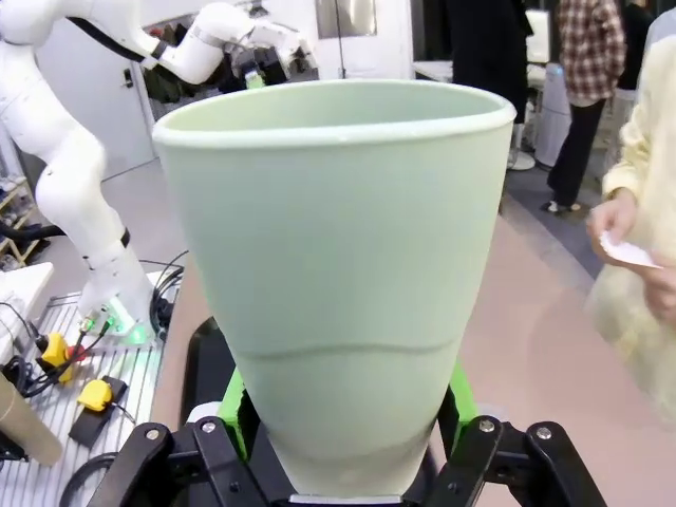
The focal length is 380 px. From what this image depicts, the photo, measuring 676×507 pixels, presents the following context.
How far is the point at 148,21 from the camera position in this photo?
2.949 meters

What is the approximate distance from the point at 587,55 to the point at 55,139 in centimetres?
221.4

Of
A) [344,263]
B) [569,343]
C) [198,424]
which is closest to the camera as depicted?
[344,263]

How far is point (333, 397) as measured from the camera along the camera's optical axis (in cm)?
8.9

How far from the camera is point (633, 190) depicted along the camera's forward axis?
456 mm

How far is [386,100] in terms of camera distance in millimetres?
110

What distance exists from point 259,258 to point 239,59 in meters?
0.604

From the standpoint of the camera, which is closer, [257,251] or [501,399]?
[257,251]

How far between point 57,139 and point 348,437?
0.692 meters

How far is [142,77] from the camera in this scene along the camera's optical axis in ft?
10.331

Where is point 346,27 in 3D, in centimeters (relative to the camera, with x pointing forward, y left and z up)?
(337.8, -6.6, 237.5)

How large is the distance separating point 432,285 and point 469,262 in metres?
0.010

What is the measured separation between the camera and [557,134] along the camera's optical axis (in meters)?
2.518

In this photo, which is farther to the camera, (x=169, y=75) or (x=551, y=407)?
(x=169, y=75)

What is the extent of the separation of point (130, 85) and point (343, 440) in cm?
415.0

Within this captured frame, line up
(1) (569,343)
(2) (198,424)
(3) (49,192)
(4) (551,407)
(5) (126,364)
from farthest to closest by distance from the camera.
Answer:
(5) (126,364) > (3) (49,192) > (1) (569,343) > (4) (551,407) > (2) (198,424)

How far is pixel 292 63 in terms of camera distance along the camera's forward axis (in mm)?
642

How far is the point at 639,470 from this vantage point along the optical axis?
272 mm

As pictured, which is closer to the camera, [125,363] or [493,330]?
[493,330]

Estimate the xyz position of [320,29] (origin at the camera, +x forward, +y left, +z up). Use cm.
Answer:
(332.8, 19.8, 232.8)

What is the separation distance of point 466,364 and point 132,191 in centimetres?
359.0

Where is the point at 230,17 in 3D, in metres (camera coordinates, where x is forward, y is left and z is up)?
(0.603, 0.209, 0.466)

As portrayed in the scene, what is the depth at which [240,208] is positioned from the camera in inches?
2.38
